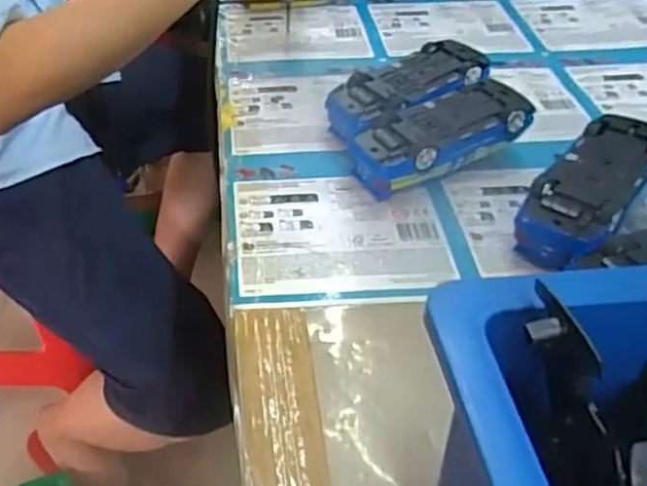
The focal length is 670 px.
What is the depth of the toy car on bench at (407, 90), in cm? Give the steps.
Endpoints: (329, 127), (487, 56)
Physical size ~ 13.2 cm
Size in pixels = sqrt((487 - 329)**2 + (127 - 56)**2) = 173 px
Distance from the camera = focal length * physical size / size in pixels = 670 * 13.2 / 173 = 51.1 cm
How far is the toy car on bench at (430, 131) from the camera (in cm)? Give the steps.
Endpoints: (353, 171), (530, 102)
Physical size ~ 13.4 cm
Size in pixels = sqrt((530 - 353)**2 + (171 - 102)**2) = 190 px
Distance from the camera = focal length * physical size / size in pixels = 670 * 13.4 / 190 = 47.3 cm
